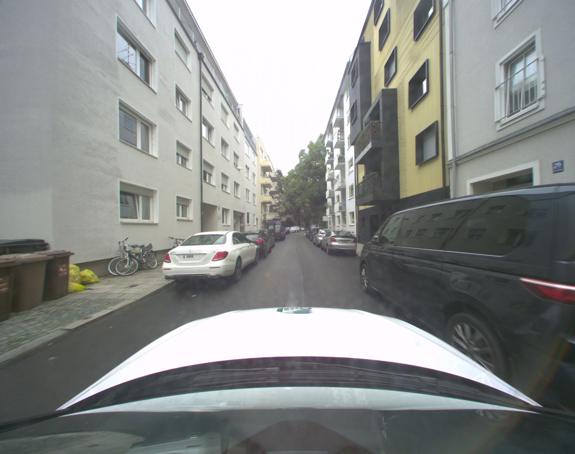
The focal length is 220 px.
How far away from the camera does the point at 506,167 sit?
589 cm

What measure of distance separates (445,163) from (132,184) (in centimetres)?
1183

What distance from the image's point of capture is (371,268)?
470 centimetres

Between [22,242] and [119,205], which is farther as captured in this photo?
[119,205]

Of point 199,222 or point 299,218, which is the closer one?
point 199,222

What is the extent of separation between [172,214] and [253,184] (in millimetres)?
18523

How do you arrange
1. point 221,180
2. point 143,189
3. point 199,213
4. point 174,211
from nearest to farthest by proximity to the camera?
point 143,189, point 174,211, point 199,213, point 221,180

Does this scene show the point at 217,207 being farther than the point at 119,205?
Yes

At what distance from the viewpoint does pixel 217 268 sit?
5339 mm

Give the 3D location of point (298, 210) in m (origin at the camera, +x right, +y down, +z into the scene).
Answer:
(2.32, -5.30, 75.90)

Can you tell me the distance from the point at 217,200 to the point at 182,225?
200 inches

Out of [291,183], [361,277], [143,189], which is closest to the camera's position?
[361,277]

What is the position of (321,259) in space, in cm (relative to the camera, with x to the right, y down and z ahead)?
(151, 163, 1064)

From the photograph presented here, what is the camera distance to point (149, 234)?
883cm

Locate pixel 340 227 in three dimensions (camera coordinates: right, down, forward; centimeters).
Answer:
(628, 21, 2755)

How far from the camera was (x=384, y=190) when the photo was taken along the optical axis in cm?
1193

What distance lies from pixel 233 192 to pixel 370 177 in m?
12.6

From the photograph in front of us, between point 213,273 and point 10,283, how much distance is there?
11.0 feet

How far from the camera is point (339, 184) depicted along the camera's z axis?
2750 centimetres

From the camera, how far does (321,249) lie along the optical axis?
15.5 metres

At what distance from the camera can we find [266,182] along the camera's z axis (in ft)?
113

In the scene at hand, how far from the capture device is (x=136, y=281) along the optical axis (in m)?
6.26

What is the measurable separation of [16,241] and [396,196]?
14242 millimetres
